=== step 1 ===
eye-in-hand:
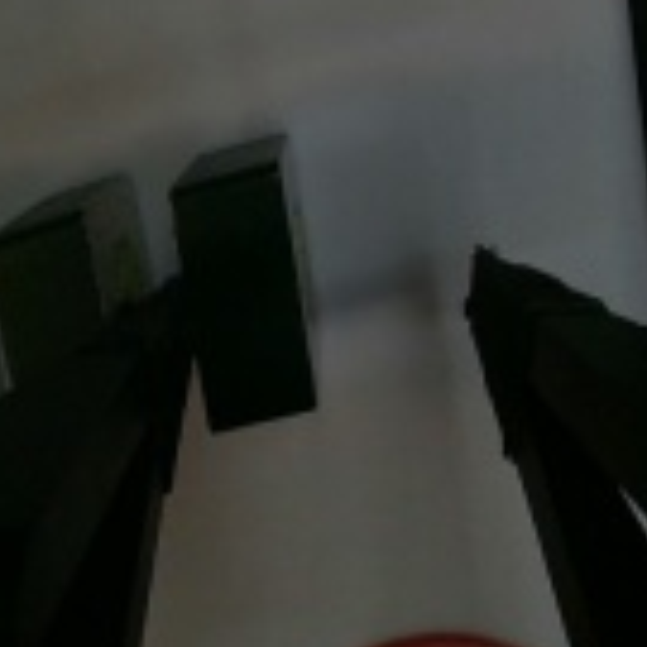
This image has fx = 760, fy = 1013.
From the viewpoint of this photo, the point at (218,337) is 140 millimeters away.
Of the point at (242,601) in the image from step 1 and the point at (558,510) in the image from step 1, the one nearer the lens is the point at (558,510) in the image from step 1.
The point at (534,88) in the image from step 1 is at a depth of 172 millimeters.
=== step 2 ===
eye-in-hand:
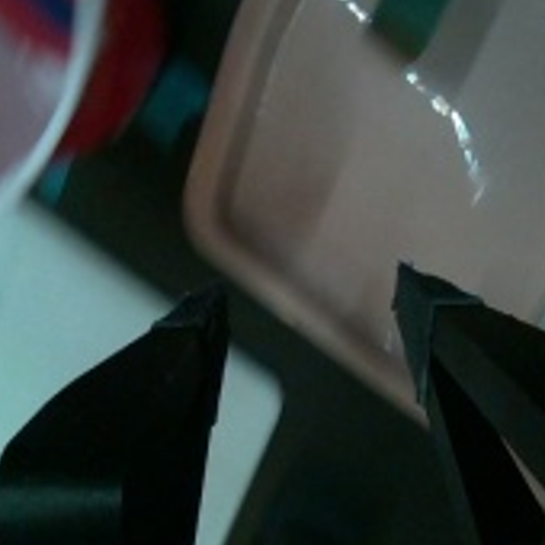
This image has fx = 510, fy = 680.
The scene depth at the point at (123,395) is 89 millimeters.
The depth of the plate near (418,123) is 203 millimeters.
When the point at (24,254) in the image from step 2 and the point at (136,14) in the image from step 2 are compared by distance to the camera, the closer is the point at (136,14) in the image from step 2.
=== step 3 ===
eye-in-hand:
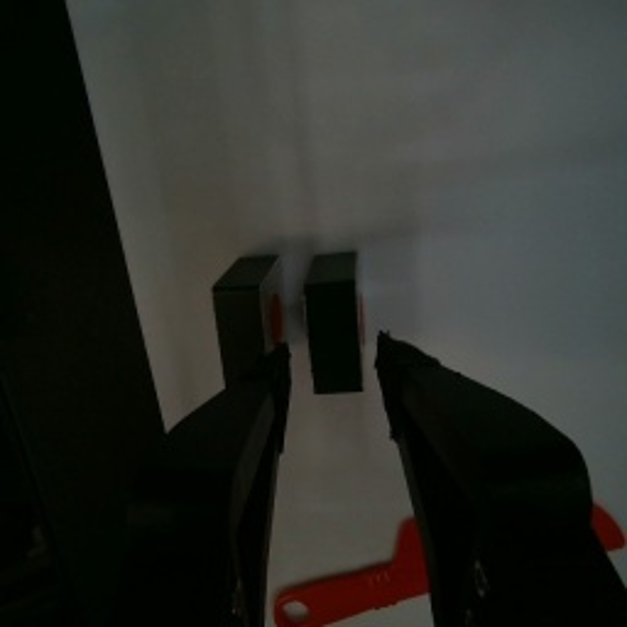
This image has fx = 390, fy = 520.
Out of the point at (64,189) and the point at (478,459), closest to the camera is the point at (478,459).
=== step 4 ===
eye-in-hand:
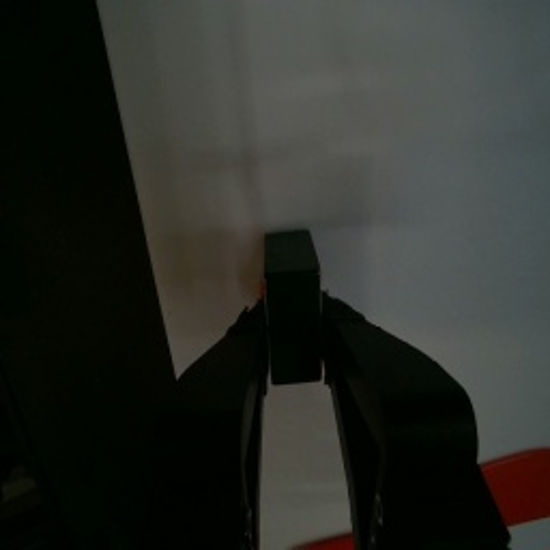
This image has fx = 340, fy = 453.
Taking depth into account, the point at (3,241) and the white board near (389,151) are 191 millimeters apart.
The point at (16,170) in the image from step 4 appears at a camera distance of 158 millimeters.
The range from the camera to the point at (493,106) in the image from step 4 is 141 millimeters.
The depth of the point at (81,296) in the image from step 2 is 231 millimeters.
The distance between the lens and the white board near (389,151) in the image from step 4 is 148 millimeters.
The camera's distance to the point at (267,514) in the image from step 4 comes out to 212 millimeters.
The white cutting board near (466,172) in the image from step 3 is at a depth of 170 millimeters.
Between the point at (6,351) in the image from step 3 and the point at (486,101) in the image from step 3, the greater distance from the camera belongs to the point at (6,351) in the image from step 3.
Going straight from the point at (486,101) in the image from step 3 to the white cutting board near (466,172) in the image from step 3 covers 23 millimeters.
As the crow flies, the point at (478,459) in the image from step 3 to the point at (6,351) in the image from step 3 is 260 millimeters.
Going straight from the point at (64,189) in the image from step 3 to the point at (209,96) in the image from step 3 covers 87 millimeters.
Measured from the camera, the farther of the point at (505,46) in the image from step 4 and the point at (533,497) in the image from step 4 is the point at (533,497) in the image from step 4.
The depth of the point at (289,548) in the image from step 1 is 192 millimeters.
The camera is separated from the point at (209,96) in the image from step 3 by 174 millimeters.
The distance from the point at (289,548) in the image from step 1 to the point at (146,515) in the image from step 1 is 78 millimeters.
